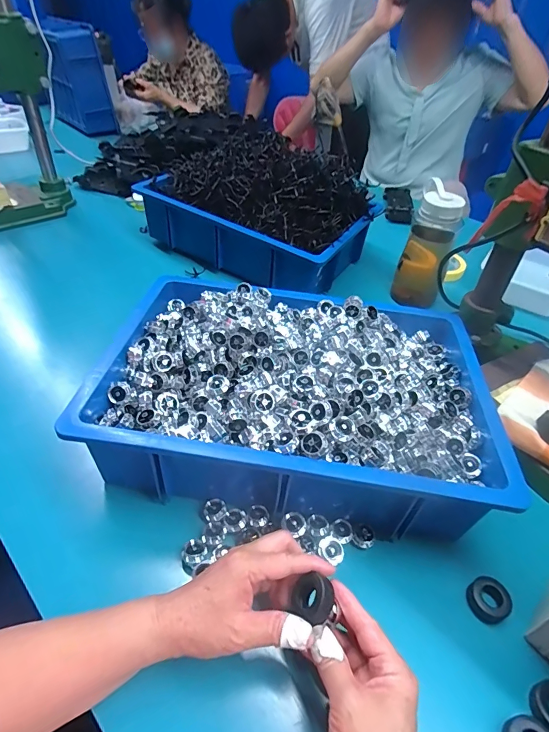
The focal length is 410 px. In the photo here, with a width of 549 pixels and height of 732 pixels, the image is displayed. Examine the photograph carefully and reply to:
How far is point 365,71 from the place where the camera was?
1508 millimetres

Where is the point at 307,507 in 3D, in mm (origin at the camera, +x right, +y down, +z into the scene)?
(36, 154, 444)

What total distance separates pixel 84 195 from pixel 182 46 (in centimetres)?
150.6

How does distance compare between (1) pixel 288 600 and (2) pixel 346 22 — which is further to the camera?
(2) pixel 346 22

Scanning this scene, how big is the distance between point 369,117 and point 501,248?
1.33m

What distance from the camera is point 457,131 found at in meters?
1.49

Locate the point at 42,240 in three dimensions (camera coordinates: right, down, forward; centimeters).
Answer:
(-59.0, -31.8, 103.2)

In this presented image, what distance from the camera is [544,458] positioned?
19.50 inches

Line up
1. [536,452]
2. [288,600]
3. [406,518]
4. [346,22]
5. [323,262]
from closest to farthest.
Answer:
[288,600] → [406,518] → [536,452] → [323,262] → [346,22]

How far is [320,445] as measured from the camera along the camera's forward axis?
0.38 m

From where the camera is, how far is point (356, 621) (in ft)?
1.07

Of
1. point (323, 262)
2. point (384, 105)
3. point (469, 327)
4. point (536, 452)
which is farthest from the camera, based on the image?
point (384, 105)

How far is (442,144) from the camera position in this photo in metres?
1.50

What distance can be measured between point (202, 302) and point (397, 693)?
0.45 metres

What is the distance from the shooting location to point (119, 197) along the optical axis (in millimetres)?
1142

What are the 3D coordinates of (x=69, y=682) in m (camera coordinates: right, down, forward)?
(-0.150, 0.230, 0.296)

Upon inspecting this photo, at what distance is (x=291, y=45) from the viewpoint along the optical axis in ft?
6.57

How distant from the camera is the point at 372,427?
42.2 cm

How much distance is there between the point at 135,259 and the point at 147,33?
1764 millimetres

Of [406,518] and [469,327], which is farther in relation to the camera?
[469,327]

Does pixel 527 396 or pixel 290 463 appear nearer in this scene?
pixel 290 463

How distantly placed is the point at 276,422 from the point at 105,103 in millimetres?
1866

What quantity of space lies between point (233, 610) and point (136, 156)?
4.410 feet
